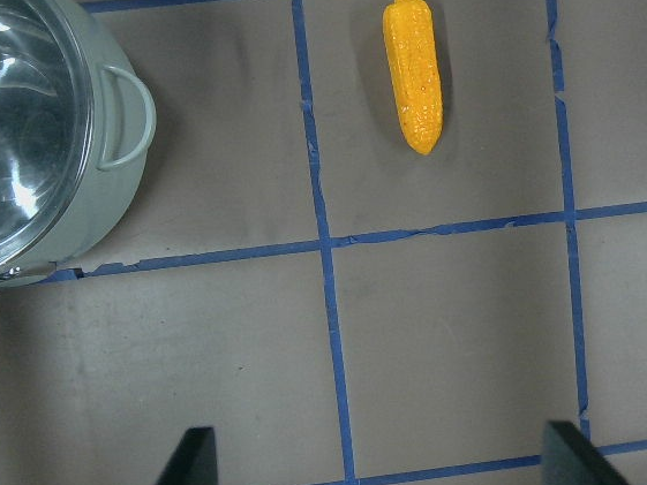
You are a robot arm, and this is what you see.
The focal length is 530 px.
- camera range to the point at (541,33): 490 mm
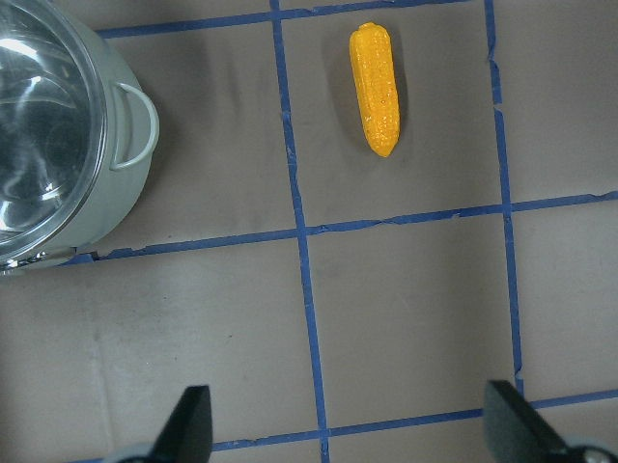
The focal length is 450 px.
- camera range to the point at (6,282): 494 mm
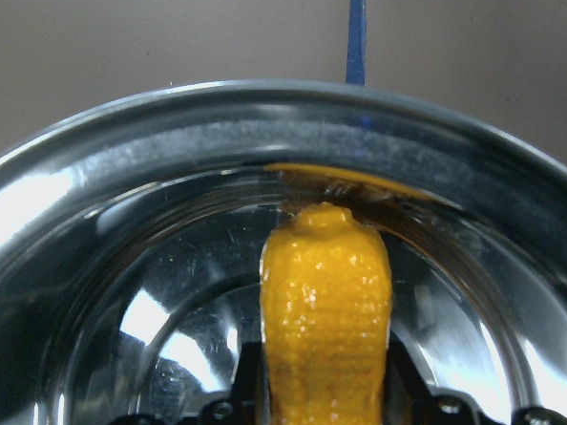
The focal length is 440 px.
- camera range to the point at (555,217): 110 mm
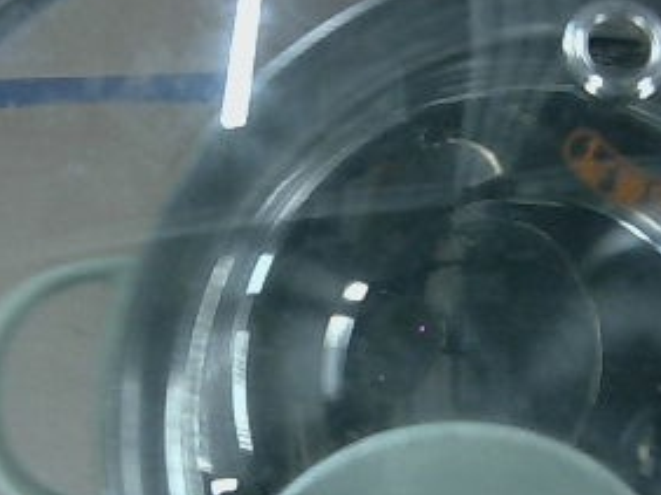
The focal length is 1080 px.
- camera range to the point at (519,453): 166 mm
